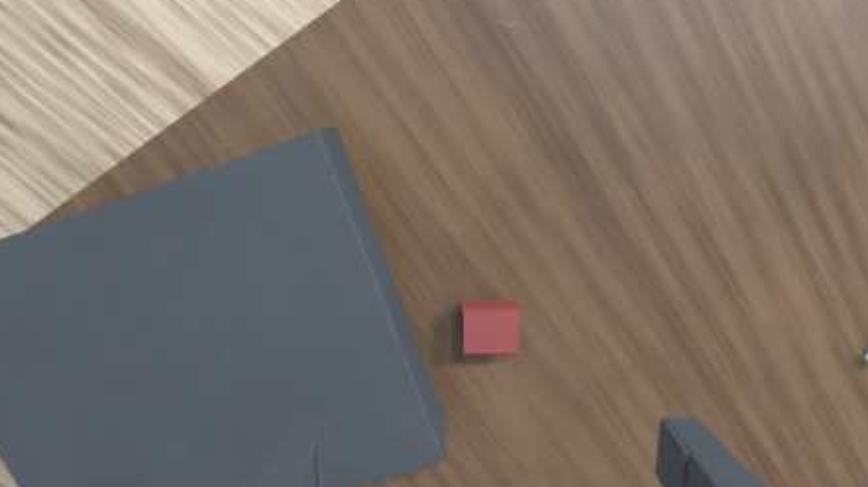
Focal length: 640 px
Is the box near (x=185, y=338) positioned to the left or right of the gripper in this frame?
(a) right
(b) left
(b) left
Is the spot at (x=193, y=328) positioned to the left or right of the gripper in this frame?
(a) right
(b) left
(b) left
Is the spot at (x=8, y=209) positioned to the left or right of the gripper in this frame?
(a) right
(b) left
(b) left
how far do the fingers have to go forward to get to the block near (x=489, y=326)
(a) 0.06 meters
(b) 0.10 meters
(b) 0.10 meters
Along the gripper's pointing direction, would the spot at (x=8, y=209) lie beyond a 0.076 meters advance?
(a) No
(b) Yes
(b) Yes
